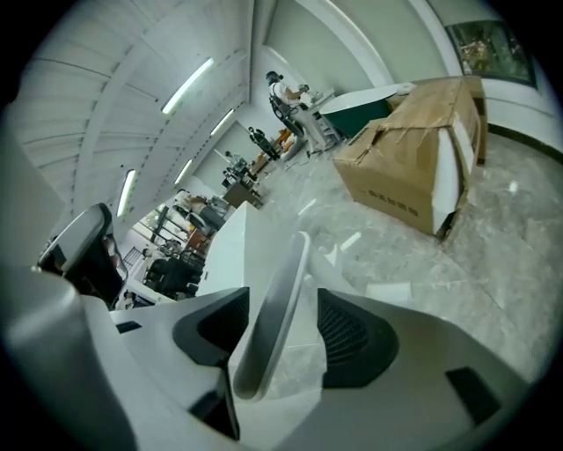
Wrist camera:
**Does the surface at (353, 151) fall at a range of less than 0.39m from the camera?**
No.

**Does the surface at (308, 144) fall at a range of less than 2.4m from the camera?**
No.

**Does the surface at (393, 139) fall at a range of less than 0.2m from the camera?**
No.

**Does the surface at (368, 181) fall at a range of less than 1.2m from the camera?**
Yes.

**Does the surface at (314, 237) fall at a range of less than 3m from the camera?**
Yes.

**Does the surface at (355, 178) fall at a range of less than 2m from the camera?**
Yes.

